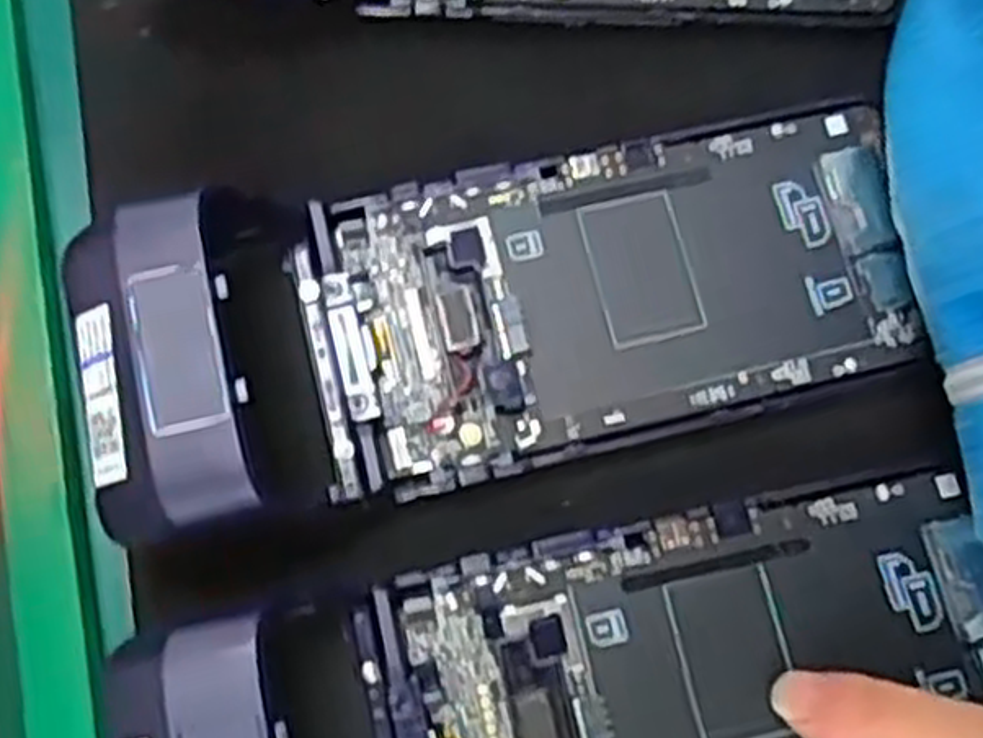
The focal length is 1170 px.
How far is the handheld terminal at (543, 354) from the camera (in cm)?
28.6
